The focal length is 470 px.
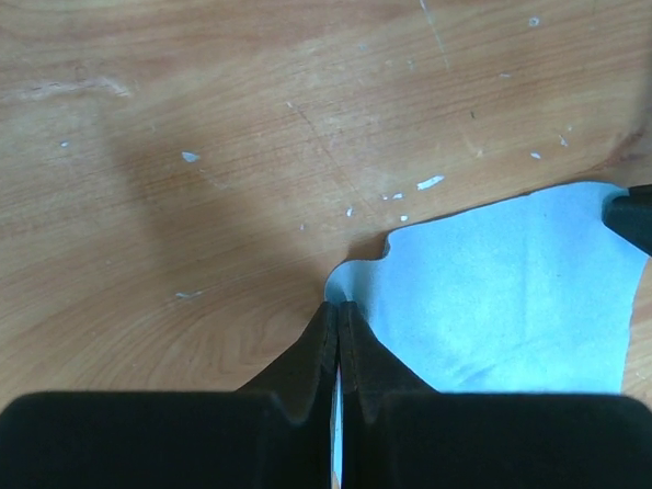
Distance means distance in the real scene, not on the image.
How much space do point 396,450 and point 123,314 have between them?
12.0 centimetres

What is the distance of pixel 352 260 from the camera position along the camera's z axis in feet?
0.485

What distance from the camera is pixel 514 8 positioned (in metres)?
0.131

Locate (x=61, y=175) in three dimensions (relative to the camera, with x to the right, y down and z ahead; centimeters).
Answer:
(-6.4, -1.7, 11.7)

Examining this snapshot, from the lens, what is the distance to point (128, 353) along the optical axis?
0.457 ft

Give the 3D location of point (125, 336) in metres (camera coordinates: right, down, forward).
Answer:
(-0.057, 0.026, 0.137)

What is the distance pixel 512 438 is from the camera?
0.031 meters

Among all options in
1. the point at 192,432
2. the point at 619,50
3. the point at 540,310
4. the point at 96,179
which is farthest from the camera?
the point at 540,310

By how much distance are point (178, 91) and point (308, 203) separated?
4.5cm

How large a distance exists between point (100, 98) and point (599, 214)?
165mm

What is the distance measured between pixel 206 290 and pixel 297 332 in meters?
0.033

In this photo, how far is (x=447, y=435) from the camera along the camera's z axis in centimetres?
3.1

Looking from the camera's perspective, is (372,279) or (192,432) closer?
(192,432)

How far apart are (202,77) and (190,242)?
4.4 cm

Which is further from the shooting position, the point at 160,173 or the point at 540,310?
the point at 540,310

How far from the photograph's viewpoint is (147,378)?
0.473 feet

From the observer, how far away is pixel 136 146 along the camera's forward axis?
11.9 cm

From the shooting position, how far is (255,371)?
154 mm

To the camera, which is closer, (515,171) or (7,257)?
(7,257)

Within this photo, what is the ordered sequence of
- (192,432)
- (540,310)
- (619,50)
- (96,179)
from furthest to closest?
(540,310) → (619,50) → (96,179) → (192,432)

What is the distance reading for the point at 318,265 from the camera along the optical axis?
0.477ft

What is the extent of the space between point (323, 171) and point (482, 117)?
0.051m

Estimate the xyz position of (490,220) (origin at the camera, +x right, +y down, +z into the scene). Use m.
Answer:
(0.055, -0.008, 0.156)
